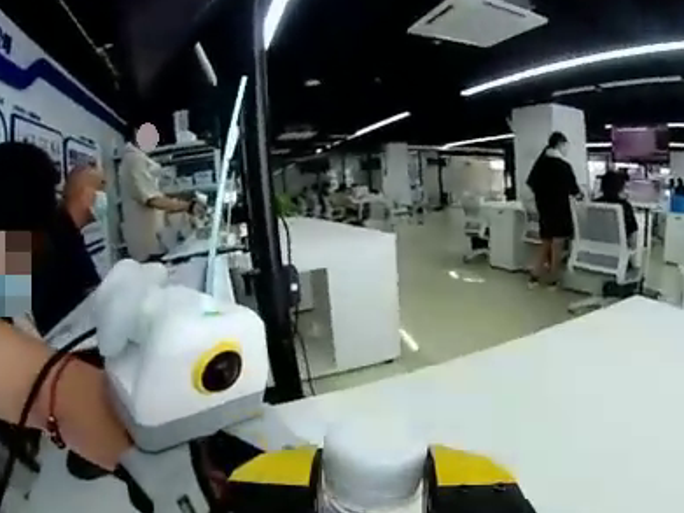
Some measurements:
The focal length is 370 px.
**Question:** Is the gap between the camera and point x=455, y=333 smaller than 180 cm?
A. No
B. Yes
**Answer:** A

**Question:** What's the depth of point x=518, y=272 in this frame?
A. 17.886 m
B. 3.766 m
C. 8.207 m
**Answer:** B

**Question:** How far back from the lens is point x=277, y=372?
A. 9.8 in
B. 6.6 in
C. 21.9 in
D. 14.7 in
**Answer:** C

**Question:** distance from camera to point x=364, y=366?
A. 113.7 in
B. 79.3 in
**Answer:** B

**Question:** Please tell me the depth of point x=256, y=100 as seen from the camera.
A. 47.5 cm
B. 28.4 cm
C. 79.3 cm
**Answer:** A

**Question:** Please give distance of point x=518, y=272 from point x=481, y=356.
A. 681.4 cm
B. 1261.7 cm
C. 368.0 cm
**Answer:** C

